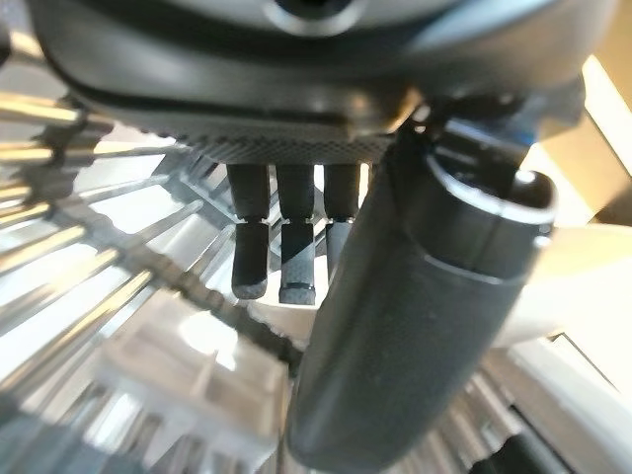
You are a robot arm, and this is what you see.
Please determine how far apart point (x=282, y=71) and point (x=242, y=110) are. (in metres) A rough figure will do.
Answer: 0.01 m
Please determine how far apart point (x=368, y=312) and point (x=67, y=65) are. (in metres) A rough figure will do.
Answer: 0.06 m
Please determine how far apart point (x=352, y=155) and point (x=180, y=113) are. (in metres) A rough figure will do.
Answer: 0.04 m
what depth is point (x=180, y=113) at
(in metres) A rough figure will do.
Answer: 0.05 m
